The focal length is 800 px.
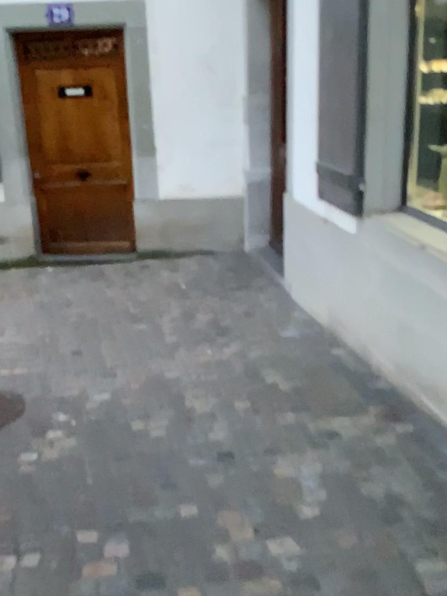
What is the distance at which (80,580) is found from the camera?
8.05 feet

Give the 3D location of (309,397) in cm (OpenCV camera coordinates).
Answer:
(41, 47, 384)

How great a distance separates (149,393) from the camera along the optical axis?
4004 millimetres

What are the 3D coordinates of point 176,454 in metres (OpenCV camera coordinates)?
(-0.20, 0.64, 3.30)

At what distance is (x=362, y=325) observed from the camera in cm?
427

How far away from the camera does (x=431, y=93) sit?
397 centimetres

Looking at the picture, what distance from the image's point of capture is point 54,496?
3.01m

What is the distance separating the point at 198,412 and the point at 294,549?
1.26 metres

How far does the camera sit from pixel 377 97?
3.90 metres

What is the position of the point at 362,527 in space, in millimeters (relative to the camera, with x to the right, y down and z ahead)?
(453, 748, 2656)

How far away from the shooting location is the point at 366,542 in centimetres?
256

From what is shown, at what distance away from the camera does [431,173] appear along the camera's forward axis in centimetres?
412

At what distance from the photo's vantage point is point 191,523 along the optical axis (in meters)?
2.75
